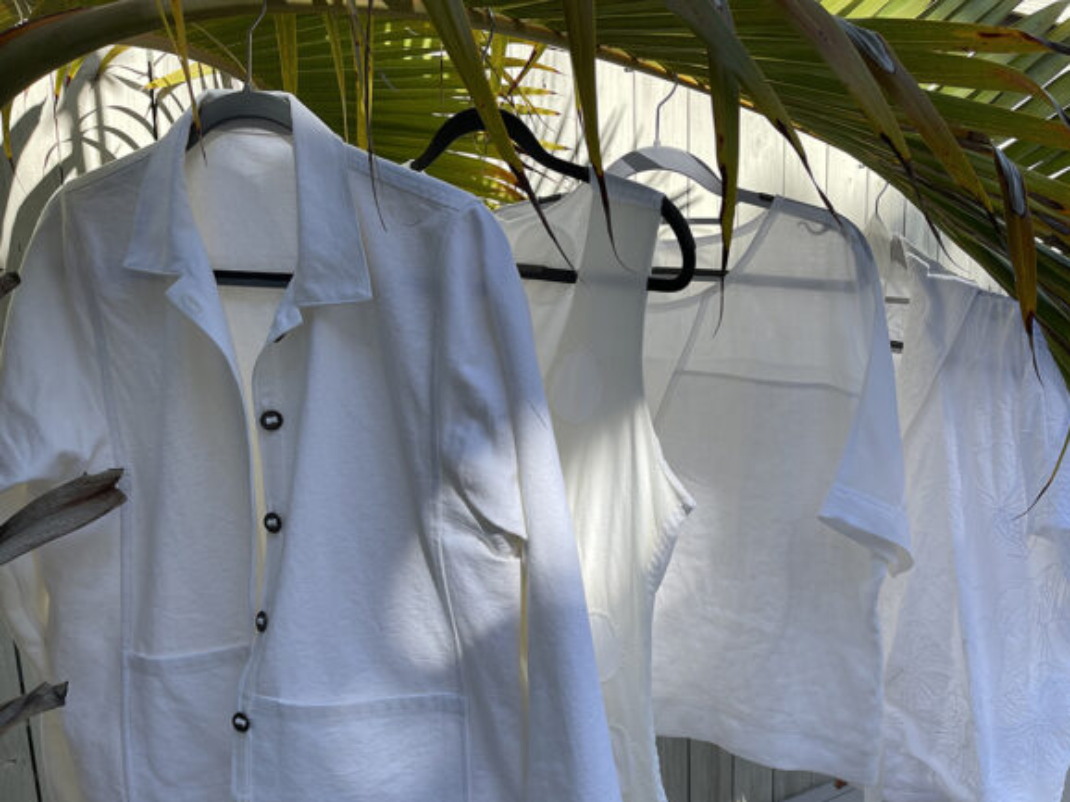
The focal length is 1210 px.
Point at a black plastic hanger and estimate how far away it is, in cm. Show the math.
Location: (572, 171)
Edges: (443, 126), (695, 271)
Span in pixels = sqrt((695 - 443)**2 + (271 - 126)**2) = 291 px
Physical span ~ 25.7 cm
Distance from the camera = focal length * physical span / span in pixels = 1210 * 25.7 / 291 = 106.9 cm
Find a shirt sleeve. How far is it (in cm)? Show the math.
Location: (874, 441)
Edges: (852, 226), (893, 571)
Span in pixels = sqrt((893 - 852)**2 + (571 - 226)**2) = 347 px
Physical span ~ 32.7 cm
Distance from the camera = focal length * physical span / span in pixels = 1210 * 32.7 / 347 = 114.0 cm
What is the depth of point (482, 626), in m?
1.011
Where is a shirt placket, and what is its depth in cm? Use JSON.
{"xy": [263, 563], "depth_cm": 106.1}
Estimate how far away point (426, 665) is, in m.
1.029
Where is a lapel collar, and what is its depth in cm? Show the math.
Location: (313, 241)
Edges: (132, 232), (358, 226)
Span in pixels = sqrt((358 - 132)**2 + (232 - 226)**2) = 226 px
Physical span ~ 17.9 cm
Distance from the camera = focal length * physical span / span in pixels = 1210 * 17.9 / 226 = 95.8 cm
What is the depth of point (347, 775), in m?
1.015
